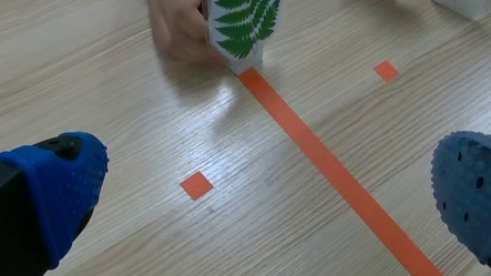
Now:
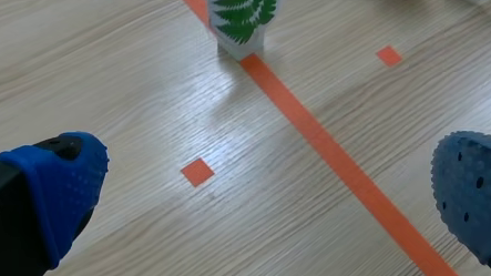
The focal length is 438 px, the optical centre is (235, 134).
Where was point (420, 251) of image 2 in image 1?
[418, 264]
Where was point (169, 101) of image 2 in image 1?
[168, 115]
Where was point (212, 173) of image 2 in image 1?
[211, 186]
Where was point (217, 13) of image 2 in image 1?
[219, 30]
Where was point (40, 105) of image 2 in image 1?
[41, 119]
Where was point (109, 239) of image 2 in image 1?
[108, 253]
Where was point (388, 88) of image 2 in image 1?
[385, 102]
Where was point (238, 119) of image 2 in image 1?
[237, 132]
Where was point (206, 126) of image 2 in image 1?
[205, 140]
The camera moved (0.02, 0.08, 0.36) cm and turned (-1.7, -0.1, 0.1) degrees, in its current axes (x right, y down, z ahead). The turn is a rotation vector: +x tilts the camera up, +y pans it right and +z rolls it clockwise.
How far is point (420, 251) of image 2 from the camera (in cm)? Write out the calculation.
In image 1: (418, 264)
Lens distortion: small
Without the rotation = (418, 264) rotated by (1.7, 0.1, -0.1) degrees = (418, 250)
Parallax in x = 418 - 420 = -2 px, too small to triangulate
Estimated depth ≈ 32.8 cm
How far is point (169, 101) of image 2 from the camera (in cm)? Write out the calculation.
In image 1: (168, 115)
Lens distortion: small
Without the rotation = (168, 115) rotated by (1.7, 0.1, -0.1) degrees = (169, 102)
Parallax in y = 102 - 101 = 1 px, too small to triangulate
Estimated depth ≈ 38.5 cm
